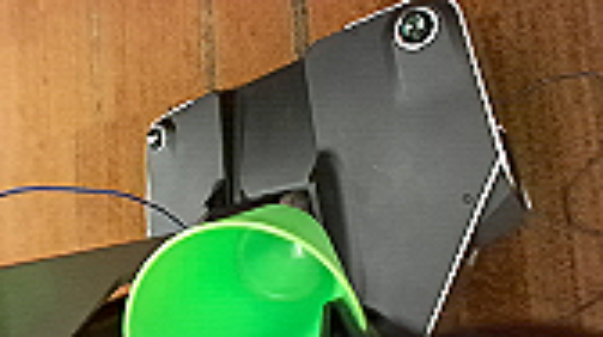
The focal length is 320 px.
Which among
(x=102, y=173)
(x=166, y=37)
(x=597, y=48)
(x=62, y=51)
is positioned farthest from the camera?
(x=62, y=51)

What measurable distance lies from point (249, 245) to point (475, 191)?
0.32 m

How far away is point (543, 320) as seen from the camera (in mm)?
583

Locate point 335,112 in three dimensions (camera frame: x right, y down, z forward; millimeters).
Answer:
(52, -83, 483)

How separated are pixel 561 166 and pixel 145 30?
4.136 feet

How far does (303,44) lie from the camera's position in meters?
0.84

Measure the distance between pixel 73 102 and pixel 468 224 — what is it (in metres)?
1.55

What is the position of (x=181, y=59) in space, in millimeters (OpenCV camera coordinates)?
(-389, -357, 1055)

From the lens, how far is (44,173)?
1.46 meters

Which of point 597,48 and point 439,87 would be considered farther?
point 597,48

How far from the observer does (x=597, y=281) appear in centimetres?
55.3

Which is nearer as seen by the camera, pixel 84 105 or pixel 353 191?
pixel 353 191

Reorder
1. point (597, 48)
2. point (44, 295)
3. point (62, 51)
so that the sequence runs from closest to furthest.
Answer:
point (44, 295)
point (597, 48)
point (62, 51)

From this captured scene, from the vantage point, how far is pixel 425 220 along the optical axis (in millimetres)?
410

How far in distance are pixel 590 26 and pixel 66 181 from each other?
173.6 centimetres

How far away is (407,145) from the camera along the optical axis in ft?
1.42

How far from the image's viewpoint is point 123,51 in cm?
120.3

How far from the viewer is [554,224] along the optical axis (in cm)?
58.2

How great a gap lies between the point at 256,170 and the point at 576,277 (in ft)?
1.94

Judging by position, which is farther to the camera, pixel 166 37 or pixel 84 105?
pixel 84 105

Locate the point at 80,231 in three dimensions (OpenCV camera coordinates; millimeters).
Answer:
(-886, 254, 1305)

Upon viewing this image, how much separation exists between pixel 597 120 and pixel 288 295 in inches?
26.37

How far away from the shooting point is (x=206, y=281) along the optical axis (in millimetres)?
146
